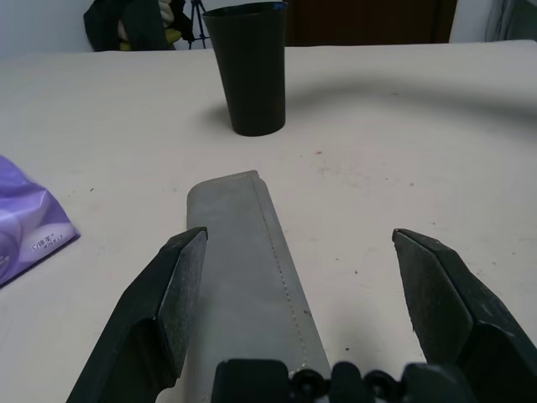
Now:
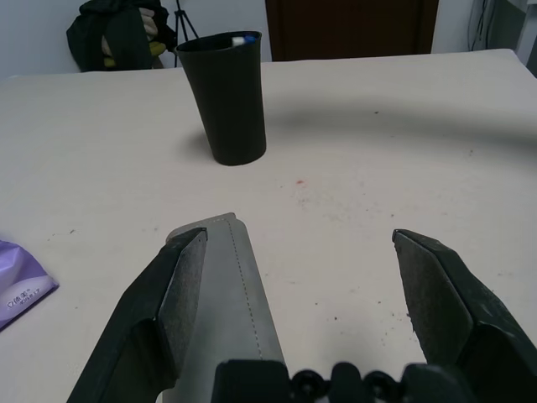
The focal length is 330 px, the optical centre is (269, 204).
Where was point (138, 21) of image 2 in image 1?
[155, 7]
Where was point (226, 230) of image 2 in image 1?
[249, 185]
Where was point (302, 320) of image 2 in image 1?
[322, 272]
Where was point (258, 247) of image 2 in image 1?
[278, 208]
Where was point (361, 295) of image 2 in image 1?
[380, 252]
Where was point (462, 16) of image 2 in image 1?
[480, 17]
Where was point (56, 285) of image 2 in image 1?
[78, 235]
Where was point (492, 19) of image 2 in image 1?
[511, 21]
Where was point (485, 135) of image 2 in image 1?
[505, 117]
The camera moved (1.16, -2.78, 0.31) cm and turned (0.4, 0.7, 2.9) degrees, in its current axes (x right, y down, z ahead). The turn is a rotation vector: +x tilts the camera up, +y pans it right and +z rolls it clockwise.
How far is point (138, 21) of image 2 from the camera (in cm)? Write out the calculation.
In image 1: (155, 7)
Lens distortion: small
Without the rotation = (155, 7) rotated by (-0.4, -0.7, -2.9) degrees = (141, 15)
Parallax in y = 15 − 21 = -6 px, too small to triangulate
Depth by eye ≈ 138.5 cm
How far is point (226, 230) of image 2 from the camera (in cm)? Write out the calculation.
In image 1: (249, 185)
Lens distortion: small
Without the rotation = (249, 185) rotated by (-0.4, -0.7, -2.9) degrees = (244, 188)
Parallax in y = 188 − 230 = -42 px
Pixels from centre = 188 − 204 = -16 px
Depth = (focal length × move down − pixels from centre × move ahead) / parallax = (330 × (-2.78) − (-16) × 0.31) / (-42) = (-917.4 − (-4.96)) / (-42) = -912.44 / (-42) = 21.7 cm
